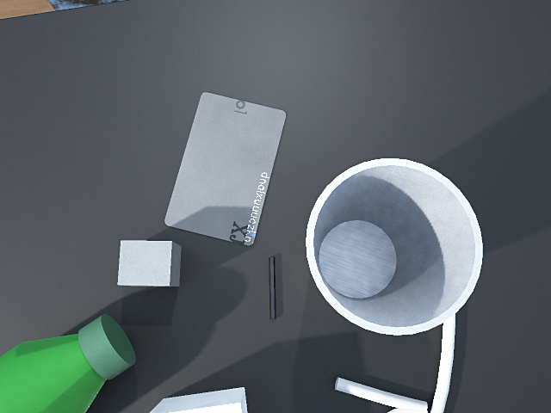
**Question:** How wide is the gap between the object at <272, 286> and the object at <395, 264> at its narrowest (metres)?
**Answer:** 0.022 m

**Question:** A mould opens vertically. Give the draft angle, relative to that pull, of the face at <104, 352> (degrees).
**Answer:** 79°

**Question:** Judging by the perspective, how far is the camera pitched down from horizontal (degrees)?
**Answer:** 80°

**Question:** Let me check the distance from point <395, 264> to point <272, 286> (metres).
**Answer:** 0.072 m

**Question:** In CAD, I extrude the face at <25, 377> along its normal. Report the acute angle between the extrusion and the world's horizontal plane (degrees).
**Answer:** 60°

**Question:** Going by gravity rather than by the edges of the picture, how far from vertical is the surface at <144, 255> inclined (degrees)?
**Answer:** 90°

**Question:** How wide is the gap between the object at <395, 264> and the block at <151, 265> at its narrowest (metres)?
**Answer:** 0.073 m

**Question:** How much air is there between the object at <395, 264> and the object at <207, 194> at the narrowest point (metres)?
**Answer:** 0.035 m

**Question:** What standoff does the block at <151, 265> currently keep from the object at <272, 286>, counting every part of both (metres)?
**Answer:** 0.051 m

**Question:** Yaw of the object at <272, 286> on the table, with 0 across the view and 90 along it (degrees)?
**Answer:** 89°

